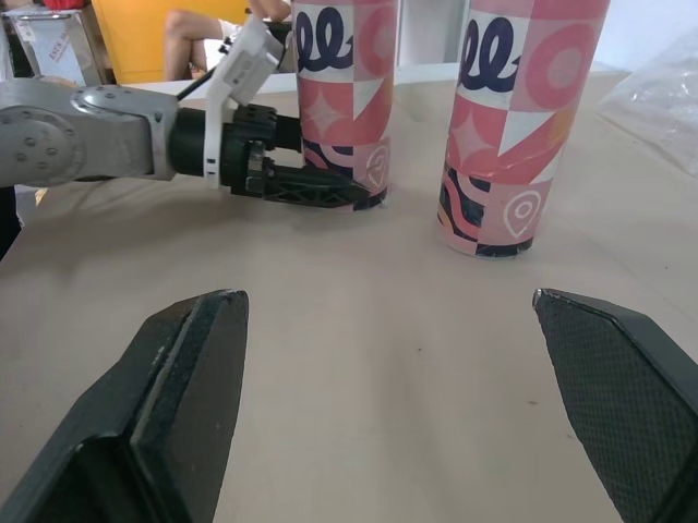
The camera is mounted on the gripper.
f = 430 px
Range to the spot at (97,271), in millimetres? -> 257 mm
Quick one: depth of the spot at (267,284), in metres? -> 0.245 m
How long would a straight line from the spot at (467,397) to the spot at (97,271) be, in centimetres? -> 22.4 cm
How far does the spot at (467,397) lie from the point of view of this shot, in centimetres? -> 18.2 cm
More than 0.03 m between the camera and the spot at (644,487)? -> Yes
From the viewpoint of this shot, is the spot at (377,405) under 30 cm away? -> Yes
